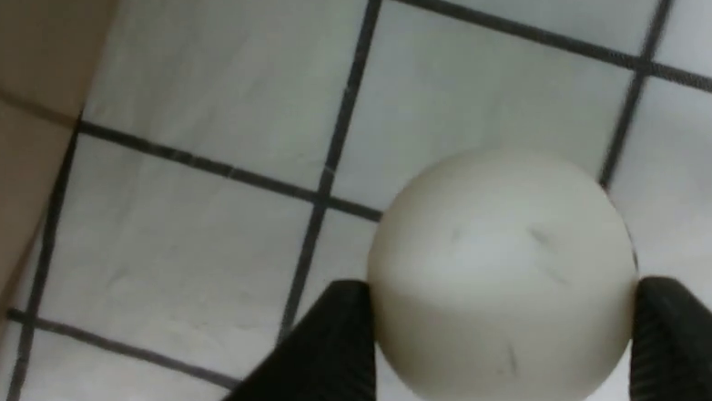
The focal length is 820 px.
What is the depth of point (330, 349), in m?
0.094
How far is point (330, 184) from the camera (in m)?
0.147
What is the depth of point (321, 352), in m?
0.094
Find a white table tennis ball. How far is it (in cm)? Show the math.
Pixel: (503, 275)
Edges: (371, 287), (635, 287)
Size in pixels = 635 - 371 = 264 px
Actual size ≈ 3.7 cm
Distance from the camera = focal length · actual size / size in pixels = 820 · 3.7 / 264 = 11.5 cm
